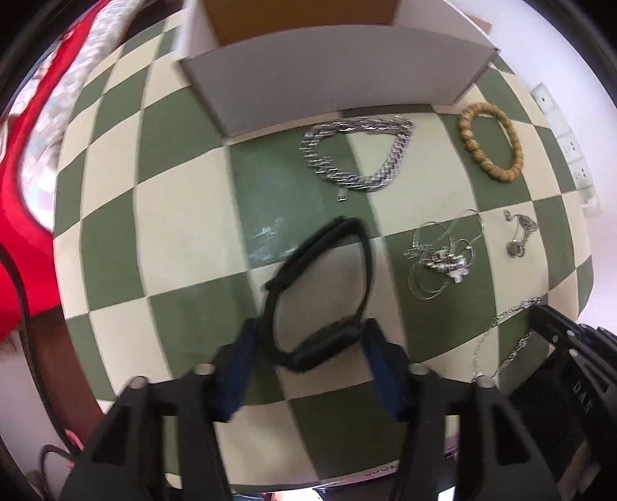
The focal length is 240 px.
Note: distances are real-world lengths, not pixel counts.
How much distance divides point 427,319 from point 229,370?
10.7 cm

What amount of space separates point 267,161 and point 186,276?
0.081m

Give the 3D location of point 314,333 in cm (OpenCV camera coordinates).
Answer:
(0.3, 3.8, 12.2)

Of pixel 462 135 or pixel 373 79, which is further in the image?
pixel 462 135

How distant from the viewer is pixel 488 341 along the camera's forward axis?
0.395ft

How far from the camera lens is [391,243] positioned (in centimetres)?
12.4

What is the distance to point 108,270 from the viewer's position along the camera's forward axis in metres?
0.124

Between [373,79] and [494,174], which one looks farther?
[494,174]

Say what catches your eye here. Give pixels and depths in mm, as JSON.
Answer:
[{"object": "box", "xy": [336, 73], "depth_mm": 91}, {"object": "watch", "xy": [320, 293], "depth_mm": 123}]

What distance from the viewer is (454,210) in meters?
0.124

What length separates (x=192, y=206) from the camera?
12.5 centimetres

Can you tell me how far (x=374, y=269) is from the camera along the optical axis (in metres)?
0.123

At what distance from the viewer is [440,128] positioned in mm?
127

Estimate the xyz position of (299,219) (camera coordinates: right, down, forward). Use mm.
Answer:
(-6, -22, 124)

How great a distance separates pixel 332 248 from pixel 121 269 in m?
0.141

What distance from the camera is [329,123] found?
0.126 meters

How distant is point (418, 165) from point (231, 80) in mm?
114
